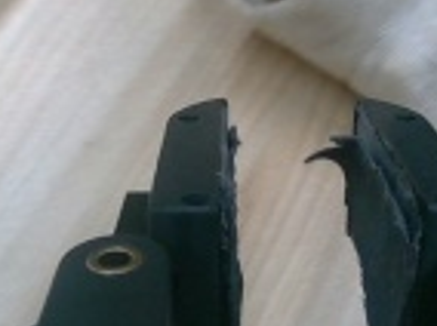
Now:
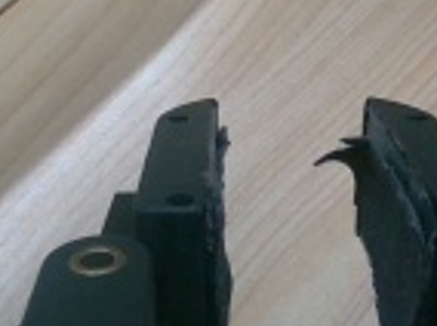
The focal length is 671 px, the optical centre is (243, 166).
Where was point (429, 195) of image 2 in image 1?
on the gripper
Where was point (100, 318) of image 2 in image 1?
on the gripper
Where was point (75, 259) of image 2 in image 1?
on the gripper
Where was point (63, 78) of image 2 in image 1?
out of view
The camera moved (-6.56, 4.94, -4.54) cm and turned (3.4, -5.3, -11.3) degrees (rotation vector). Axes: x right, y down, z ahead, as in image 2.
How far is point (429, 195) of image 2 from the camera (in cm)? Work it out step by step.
In image 1: it moves with the camera, so can't triangulate
Depth ≈ 8.3 cm
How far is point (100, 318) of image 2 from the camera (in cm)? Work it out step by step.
In image 1: it moves with the camera, so can't triangulate
Depth ≈ 6.6 cm
